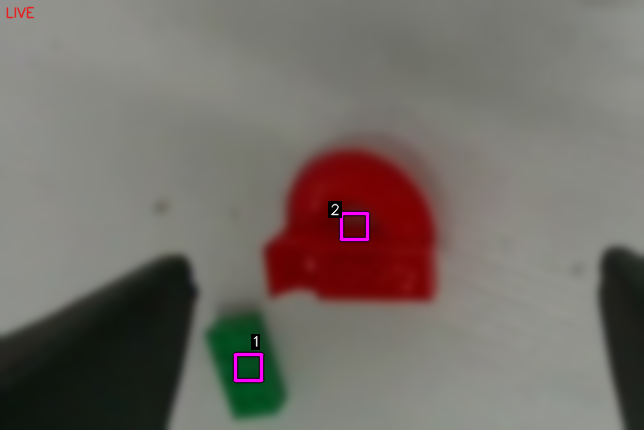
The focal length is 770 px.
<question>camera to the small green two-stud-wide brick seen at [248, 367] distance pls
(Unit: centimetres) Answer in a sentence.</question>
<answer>The small green two-stud-wide brick seen at [248, 367] appears at a camera distance of 23.8 cm.</answer>
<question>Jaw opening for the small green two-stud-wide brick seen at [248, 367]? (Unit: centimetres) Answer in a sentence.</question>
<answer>To grasp the small green two-stud-wide brick seen at [248, 367], the gripper must open about 1.8 cm.</answer>
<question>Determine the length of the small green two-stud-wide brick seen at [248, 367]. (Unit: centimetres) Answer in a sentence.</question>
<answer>The maximum extent of the small green two-stud-wide brick seen at [248, 367] is roughly 3.3 cm.</answer>
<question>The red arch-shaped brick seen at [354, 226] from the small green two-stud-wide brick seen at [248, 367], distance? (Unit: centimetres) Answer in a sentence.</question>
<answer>The vector from the red arch-shaped brick seen at [354, 226] to the small green two-stud-wide brick seen at [248, 367] has a length of 5.9 cm.</answer>
